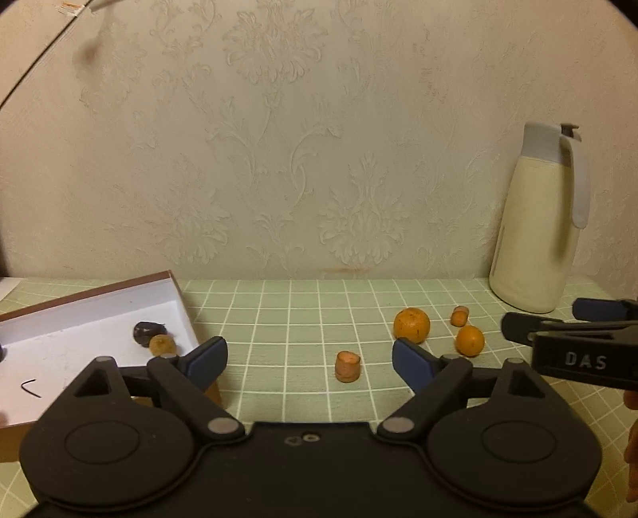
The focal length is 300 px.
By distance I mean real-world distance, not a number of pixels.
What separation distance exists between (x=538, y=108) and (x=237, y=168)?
52.1 cm

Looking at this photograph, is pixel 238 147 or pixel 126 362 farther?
pixel 238 147

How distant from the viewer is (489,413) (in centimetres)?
5.8

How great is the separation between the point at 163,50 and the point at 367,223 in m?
0.413

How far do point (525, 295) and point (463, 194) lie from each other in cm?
18.5

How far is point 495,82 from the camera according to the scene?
336mm

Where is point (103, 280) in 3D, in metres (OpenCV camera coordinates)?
(-0.357, 0.018, 0.413)

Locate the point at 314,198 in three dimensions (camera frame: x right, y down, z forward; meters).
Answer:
(0.002, -0.103, 0.415)

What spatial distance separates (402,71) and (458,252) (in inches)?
11.89

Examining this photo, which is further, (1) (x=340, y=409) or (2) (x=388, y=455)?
(1) (x=340, y=409)

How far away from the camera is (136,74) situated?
0.314 metres

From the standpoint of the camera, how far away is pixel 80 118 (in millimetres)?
328

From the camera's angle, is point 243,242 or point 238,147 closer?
point 238,147

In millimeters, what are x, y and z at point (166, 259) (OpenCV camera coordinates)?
(-239, -18, 441)

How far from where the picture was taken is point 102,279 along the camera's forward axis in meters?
0.446

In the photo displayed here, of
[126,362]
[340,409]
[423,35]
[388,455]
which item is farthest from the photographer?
[423,35]

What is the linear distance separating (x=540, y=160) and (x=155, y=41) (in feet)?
1.879

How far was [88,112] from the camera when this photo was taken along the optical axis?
12.84 inches

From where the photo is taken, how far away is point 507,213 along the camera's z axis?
366 mm

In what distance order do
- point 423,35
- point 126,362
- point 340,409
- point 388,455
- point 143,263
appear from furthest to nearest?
point 143,263 > point 423,35 > point 126,362 > point 340,409 > point 388,455

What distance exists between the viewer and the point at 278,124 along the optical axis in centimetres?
36.9

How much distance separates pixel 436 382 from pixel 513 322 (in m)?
0.113

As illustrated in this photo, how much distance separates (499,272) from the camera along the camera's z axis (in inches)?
15.22
